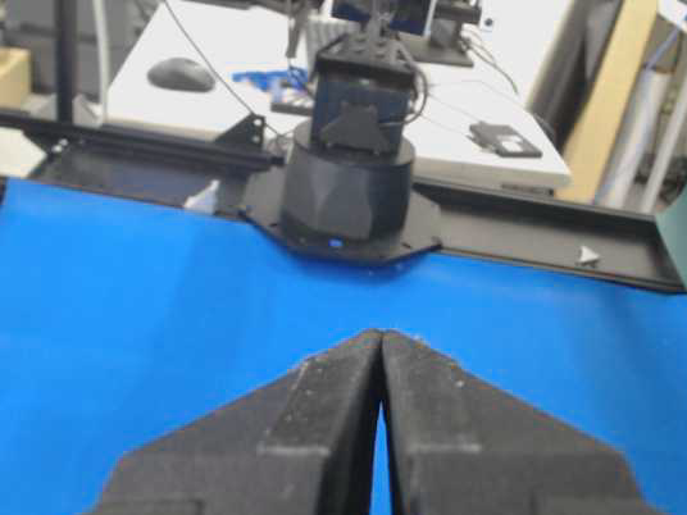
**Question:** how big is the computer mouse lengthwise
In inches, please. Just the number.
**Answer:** 3.1

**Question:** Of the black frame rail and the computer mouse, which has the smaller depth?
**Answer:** black frame rail

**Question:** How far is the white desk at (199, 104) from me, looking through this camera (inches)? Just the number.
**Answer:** 40.6

